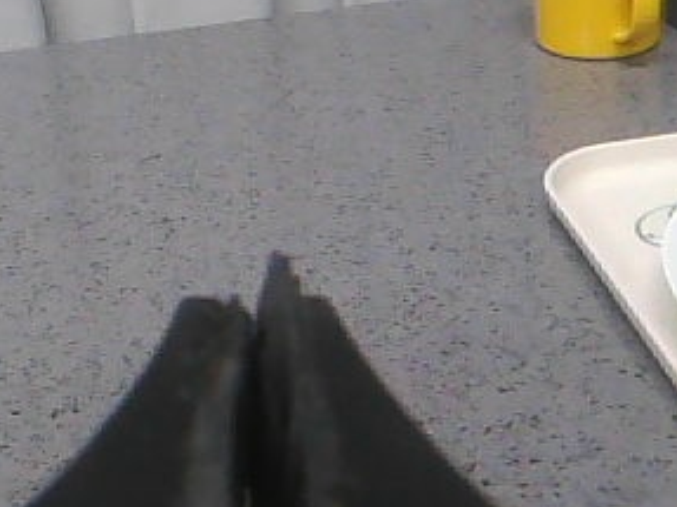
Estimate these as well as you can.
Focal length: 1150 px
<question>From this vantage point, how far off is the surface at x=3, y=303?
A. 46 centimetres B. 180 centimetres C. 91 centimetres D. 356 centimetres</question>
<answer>A. 46 centimetres</answer>
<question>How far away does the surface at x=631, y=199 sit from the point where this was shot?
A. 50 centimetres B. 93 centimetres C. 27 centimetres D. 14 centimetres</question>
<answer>A. 50 centimetres</answer>
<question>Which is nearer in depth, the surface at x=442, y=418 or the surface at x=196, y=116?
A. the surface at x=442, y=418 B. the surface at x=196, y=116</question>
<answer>A. the surface at x=442, y=418</answer>
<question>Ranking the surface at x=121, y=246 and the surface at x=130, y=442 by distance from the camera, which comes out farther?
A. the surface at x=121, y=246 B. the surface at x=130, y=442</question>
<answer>A. the surface at x=121, y=246</answer>
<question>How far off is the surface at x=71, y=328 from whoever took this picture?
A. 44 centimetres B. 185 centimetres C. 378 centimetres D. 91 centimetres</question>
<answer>A. 44 centimetres</answer>
